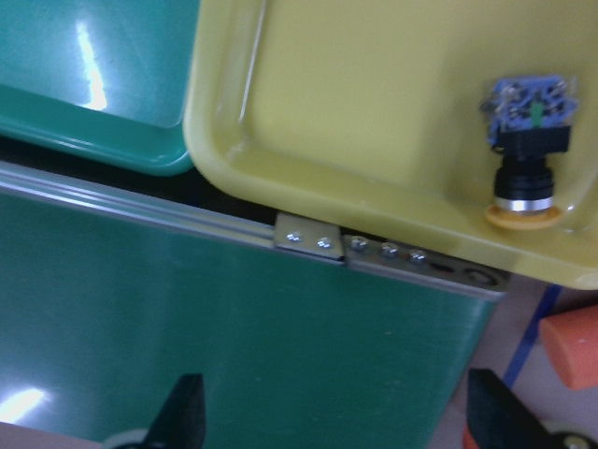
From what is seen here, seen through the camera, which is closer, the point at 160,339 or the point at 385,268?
the point at 385,268

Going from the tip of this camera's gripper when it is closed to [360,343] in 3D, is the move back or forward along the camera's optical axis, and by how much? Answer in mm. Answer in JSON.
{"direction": "forward", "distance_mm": 57}

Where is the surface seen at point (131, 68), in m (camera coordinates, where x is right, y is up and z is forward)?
(-0.093, 0.085, 0.237)

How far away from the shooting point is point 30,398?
0.24m

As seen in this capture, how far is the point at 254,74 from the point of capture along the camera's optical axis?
0.769 feet

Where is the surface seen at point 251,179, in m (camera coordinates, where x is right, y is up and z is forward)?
(-0.026, 0.024, 0.229)

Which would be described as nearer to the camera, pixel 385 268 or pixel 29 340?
pixel 385 268

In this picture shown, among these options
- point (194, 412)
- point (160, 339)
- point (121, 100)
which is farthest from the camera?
point (121, 100)

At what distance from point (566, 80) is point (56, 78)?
0.871 feet

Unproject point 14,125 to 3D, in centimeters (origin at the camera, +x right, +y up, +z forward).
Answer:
(-15.1, 5.2, 22.9)

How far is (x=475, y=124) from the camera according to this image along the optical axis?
0.24 meters

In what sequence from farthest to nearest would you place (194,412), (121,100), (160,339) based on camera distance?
(121,100)
(160,339)
(194,412)

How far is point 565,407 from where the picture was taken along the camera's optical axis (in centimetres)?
31.9

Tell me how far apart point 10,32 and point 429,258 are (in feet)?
0.83

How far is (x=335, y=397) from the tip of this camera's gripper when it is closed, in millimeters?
78

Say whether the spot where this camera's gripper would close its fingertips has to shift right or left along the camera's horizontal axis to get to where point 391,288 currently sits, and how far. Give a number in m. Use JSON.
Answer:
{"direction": "right", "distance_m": 0.031}

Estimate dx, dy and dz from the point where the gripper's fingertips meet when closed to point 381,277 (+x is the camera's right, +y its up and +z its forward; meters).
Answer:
(0.026, 0.033, 0.042)

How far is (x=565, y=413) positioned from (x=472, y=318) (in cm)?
18.7

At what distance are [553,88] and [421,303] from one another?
0.395 ft

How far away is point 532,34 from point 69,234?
248 mm

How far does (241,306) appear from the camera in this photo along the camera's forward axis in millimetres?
212

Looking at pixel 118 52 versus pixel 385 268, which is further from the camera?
pixel 118 52

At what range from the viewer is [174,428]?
0.11 metres

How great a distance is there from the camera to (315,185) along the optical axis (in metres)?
0.24

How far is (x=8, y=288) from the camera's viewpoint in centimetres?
21.5

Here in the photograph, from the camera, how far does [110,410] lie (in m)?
0.24

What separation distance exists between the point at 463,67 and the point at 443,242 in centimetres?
9.3
